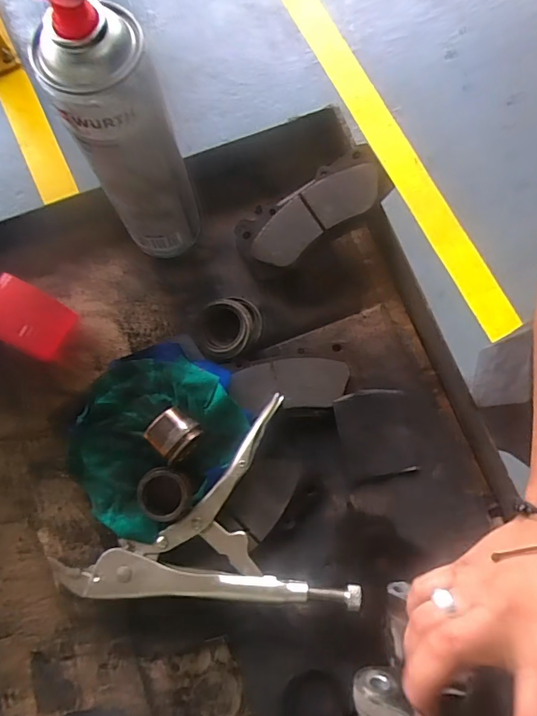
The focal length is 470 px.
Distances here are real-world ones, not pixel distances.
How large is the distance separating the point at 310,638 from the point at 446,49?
5.290ft

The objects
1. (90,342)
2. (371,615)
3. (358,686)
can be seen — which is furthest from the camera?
(90,342)

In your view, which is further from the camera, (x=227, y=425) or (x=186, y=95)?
(x=186, y=95)

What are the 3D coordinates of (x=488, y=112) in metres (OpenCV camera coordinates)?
(0.648, -0.722, 1.383)

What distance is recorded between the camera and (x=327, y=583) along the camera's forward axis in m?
0.384

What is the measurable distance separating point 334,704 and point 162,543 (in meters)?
0.183

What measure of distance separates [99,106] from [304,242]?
0.670 ft

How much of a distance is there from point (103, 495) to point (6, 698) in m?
0.176

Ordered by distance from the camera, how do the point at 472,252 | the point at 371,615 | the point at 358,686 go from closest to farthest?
1. the point at 358,686
2. the point at 371,615
3. the point at 472,252

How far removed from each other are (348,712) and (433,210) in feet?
4.233

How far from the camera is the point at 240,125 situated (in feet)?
4.659

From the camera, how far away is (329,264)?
0.428 m

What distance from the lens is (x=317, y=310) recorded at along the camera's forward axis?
1.419ft

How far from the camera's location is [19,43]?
5.103 feet

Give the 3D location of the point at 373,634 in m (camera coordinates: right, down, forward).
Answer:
(0.083, 0.220, 0.374)

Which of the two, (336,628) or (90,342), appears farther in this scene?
(90,342)

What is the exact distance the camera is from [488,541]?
0.306 metres

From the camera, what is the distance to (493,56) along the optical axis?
1.394 meters

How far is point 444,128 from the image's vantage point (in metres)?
1.373

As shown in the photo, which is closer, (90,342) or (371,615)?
(371,615)

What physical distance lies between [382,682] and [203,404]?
0.238 meters

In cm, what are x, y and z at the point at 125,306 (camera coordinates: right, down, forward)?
(-13.1, -4.7, 43.1)

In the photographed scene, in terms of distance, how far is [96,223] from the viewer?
42.5 centimetres
